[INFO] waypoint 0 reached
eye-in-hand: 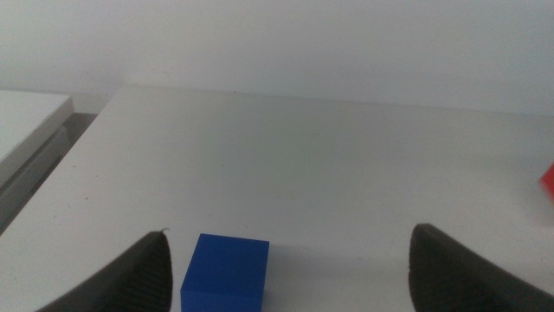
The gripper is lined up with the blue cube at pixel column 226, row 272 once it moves 38 mm left and 94 mm down.
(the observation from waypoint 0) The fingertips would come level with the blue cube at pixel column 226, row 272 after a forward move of 111 mm.
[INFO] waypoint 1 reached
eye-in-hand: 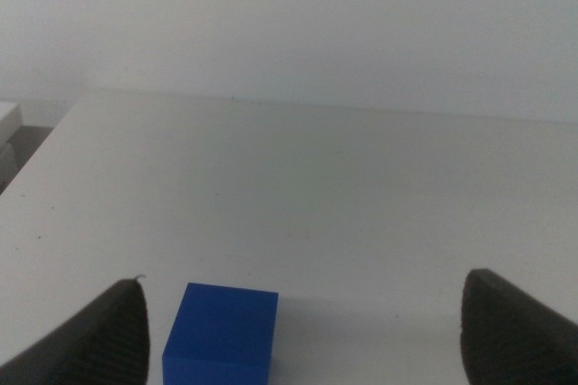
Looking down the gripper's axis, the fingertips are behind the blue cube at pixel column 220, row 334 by 111 mm.
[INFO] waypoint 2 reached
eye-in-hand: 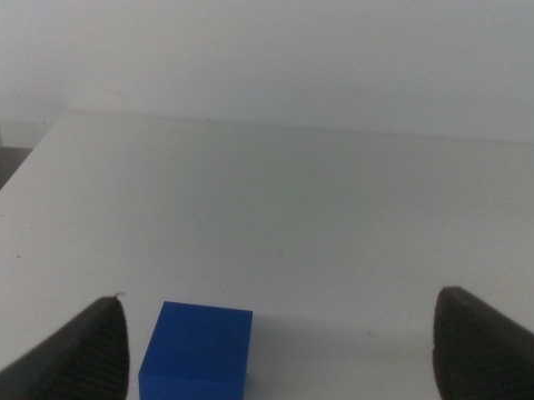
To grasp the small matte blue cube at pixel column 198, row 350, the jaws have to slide left.
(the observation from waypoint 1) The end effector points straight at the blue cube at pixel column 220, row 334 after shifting 38 mm left and 96 mm down.
